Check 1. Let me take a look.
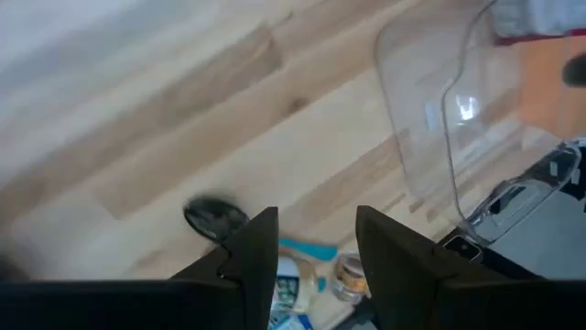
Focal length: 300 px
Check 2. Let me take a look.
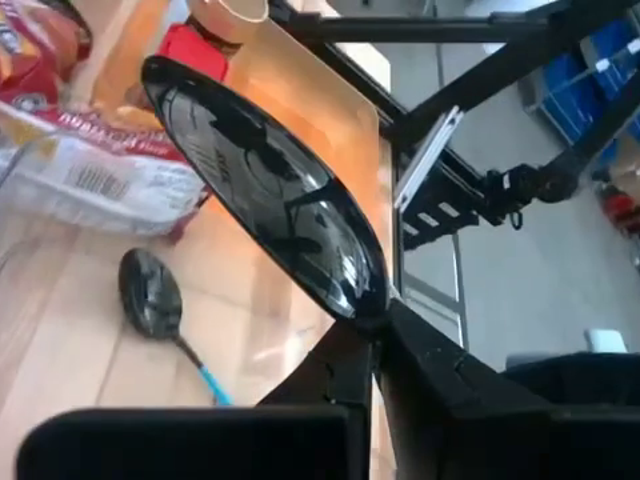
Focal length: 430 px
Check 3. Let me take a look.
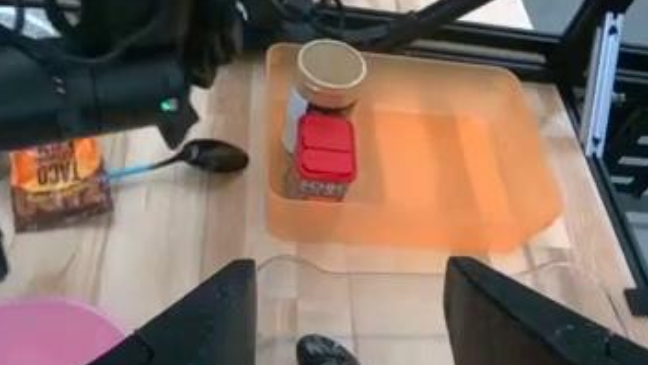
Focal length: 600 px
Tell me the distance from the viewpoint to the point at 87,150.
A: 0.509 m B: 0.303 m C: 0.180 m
A
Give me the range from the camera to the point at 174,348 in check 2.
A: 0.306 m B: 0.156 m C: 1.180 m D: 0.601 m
A
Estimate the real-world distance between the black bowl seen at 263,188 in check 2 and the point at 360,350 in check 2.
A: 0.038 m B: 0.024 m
A
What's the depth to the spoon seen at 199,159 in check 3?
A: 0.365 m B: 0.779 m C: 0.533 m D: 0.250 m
C
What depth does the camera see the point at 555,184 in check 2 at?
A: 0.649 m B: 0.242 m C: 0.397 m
A
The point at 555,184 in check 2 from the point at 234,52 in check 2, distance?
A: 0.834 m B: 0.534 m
B
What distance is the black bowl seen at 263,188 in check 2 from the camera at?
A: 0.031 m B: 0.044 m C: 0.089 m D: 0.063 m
C
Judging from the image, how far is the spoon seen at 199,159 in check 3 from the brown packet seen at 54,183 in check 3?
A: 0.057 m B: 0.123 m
B
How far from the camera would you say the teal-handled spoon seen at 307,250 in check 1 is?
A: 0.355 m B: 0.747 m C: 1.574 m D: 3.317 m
A
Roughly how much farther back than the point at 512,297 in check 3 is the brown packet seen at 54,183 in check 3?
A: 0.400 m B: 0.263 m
A
